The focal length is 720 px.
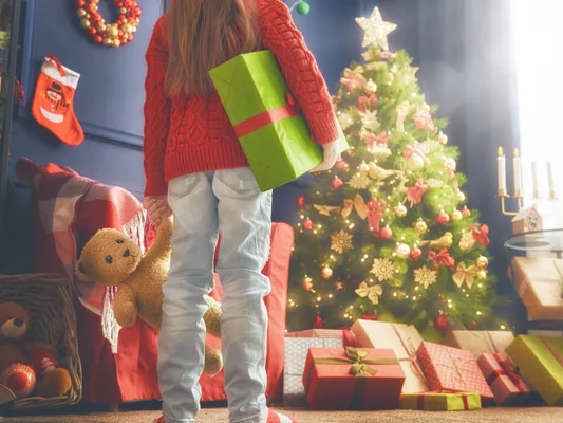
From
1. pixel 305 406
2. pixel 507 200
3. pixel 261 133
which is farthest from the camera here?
pixel 507 200

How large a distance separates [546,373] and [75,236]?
6.27 feet

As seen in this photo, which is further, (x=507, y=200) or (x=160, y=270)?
(x=507, y=200)

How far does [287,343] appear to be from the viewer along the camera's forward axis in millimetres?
2686

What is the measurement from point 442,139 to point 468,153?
0.76 meters

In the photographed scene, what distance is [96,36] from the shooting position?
3.28 metres

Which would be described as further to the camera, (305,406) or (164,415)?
(305,406)

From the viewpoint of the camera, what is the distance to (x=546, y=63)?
4093mm

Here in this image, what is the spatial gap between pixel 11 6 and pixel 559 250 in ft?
8.39

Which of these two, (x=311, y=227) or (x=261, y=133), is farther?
(x=311, y=227)

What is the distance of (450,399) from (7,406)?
57.1 inches

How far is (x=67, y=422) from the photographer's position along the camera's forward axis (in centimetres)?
175

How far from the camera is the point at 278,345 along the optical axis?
8.69ft

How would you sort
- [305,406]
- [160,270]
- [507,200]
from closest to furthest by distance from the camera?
1. [160,270]
2. [305,406]
3. [507,200]

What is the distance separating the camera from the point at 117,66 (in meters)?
3.41

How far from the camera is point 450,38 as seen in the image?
451 cm

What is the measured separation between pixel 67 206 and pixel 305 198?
1866 millimetres

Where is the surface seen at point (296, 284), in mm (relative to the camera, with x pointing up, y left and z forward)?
(-353, -71, 3479)

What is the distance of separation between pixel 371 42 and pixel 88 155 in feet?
5.41

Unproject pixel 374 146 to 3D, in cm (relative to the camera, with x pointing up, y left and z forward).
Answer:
(31, -44, 344)

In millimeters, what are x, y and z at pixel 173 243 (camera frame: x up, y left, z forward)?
(-70, 235, 1576)

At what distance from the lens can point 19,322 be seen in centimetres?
197

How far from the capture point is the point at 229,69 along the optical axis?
1491 millimetres
